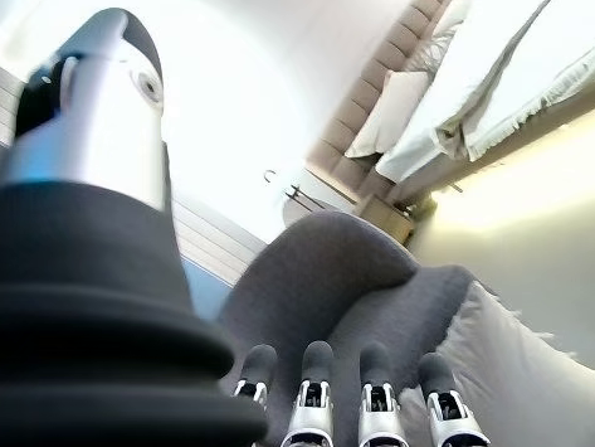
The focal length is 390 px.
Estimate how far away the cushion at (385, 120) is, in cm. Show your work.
Actual size ≈ 64.0 cm
Edges: (367, 155), (413, 71)
Size in the image = sqrt((413 - 367)^2 + (155 - 71)^2) = 96 px
Distance from the camera = focal length * actual size / size in the image = 390 * 64.0 / 96 = 260.0 cm
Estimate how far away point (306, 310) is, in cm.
141.5
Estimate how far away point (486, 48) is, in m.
1.581
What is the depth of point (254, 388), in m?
0.124
